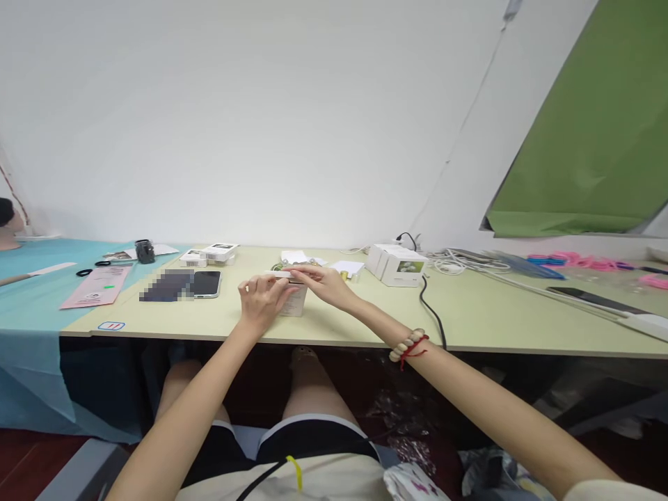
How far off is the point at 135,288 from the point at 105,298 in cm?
5.9

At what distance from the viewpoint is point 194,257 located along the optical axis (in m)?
0.548

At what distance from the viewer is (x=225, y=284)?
490 mm

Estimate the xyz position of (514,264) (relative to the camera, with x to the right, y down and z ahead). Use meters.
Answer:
(0.568, 0.059, 0.980)

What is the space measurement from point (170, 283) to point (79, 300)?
17.7 cm

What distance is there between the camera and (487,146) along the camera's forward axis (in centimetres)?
90.7

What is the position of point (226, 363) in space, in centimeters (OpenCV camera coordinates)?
(-14.0, 20.4, 27.1)

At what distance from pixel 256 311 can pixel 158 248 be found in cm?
57.8

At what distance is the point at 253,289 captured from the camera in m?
0.330

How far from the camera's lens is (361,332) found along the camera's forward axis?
42.3 cm

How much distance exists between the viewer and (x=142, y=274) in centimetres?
43.6

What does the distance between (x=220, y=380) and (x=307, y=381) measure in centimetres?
38.7

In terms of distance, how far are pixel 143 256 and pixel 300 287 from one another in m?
0.507

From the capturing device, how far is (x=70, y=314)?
271 millimetres

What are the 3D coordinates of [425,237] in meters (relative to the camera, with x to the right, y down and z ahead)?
(0.338, -0.071, 1.031)

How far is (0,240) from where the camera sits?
404mm

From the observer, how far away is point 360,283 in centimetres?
63.4
